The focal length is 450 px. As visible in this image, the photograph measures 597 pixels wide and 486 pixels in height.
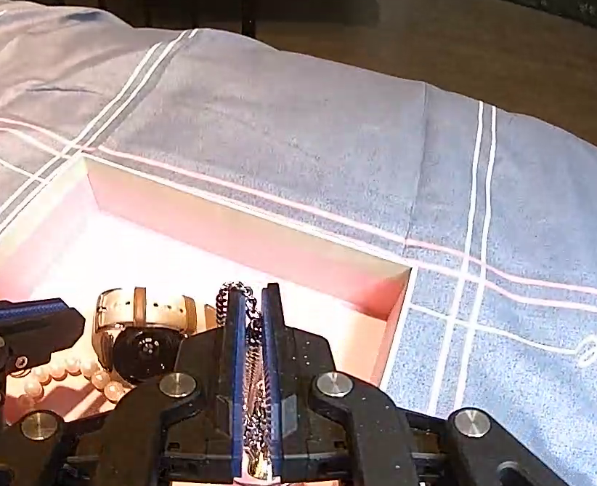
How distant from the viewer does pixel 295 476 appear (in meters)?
0.072

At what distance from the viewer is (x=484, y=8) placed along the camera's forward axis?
73.81 inches

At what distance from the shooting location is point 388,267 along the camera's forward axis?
0.714 ft

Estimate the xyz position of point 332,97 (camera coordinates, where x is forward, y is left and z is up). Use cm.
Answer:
(37.6, -3.2, 12.6)

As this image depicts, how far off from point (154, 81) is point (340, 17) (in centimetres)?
147.9

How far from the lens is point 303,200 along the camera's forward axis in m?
0.298

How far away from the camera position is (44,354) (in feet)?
0.470

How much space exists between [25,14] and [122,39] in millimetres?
183

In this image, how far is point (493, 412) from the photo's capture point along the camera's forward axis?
214 mm

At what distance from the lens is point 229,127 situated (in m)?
0.338

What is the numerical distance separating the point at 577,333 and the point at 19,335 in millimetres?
295

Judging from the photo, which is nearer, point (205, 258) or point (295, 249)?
point (295, 249)

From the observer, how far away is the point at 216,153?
0.321m

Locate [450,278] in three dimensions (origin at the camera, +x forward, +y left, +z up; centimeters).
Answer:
(26.7, -9.5, -2.4)

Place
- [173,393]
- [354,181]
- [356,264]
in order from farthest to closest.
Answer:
[354,181], [356,264], [173,393]

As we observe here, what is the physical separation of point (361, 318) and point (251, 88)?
23.2cm

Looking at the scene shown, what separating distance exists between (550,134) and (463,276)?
0.651 feet

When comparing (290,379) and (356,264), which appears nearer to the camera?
(290,379)

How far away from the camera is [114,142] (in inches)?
12.77

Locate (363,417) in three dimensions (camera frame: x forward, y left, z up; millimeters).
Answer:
(75, -12, -31)

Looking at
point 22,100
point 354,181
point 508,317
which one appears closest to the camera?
point 508,317

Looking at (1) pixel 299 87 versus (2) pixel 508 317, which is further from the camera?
(1) pixel 299 87

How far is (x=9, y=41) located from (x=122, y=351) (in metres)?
0.442
